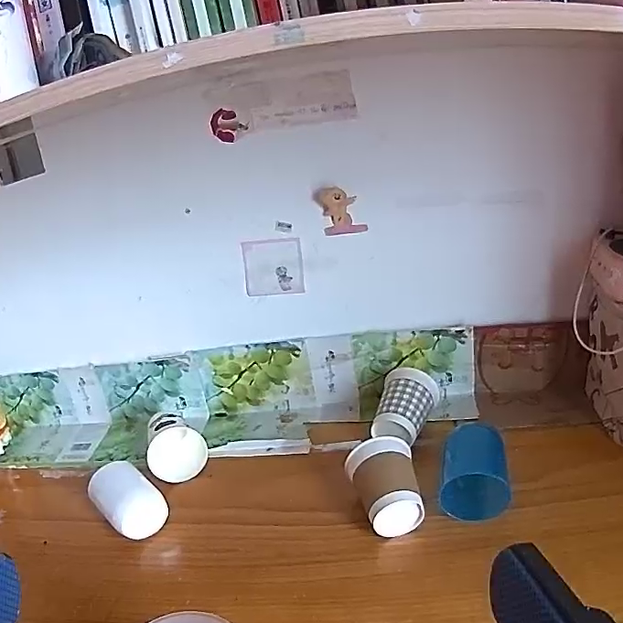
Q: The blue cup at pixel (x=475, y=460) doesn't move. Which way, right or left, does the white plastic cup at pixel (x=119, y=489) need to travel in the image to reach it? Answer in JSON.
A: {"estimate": "right"}
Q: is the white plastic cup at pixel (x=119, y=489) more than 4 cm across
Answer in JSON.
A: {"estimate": true}
